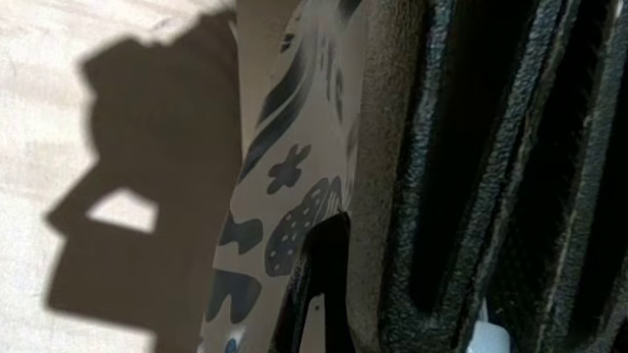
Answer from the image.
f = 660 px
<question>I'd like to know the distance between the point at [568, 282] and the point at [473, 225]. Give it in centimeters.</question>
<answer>1.2 cm</answer>
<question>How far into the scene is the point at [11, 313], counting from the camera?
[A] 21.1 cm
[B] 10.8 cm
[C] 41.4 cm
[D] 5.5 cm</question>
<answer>A</answer>
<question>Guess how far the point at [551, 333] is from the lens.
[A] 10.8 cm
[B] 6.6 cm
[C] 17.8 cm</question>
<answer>B</answer>
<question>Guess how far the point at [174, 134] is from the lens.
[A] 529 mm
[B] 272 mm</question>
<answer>B</answer>
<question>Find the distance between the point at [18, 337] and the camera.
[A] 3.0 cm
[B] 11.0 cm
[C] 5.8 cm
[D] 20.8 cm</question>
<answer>D</answer>
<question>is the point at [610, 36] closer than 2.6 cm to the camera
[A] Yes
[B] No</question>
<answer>B</answer>
